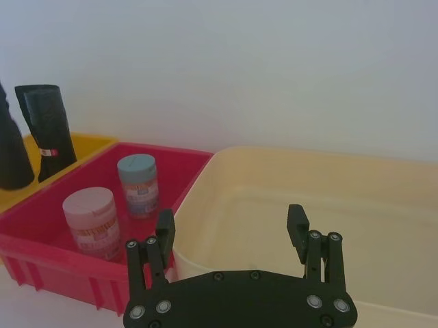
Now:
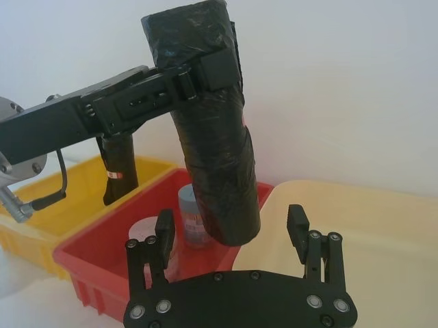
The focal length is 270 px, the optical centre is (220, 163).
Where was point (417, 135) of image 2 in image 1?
[336, 100]
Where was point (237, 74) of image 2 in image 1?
moved
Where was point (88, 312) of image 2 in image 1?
[25, 290]
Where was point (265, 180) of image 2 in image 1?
[207, 150]
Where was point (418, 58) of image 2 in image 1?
[334, 28]
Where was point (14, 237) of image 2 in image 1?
out of view
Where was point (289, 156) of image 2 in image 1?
[228, 125]
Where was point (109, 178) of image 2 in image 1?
[43, 156]
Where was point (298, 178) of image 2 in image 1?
[237, 145]
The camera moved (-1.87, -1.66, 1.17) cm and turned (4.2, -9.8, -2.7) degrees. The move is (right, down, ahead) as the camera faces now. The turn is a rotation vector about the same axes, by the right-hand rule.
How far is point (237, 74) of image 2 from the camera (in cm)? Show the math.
Same point in image 1: it moved, so can't triangulate
Depth by eye ≈ 13.8 cm
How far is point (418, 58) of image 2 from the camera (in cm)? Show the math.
Same point in image 1: (334, 28)
Lens distortion: small
Without the rotation = (334, 28) rotated by (-4.2, 9.8, 2.7) degrees = (394, 48)
Parallax in x = 394 - 418 = -24 px
Pixels from centre = 394 - 220 = 174 px
Depth = (focal length * move right - pixels from centre * move ahead) / parallax = (270 * (-1.87) - 174 * 1.17) / (-24) = (-504.9 - 203.58) / (-24) = -708.48 / (-24) = 29.5 cm
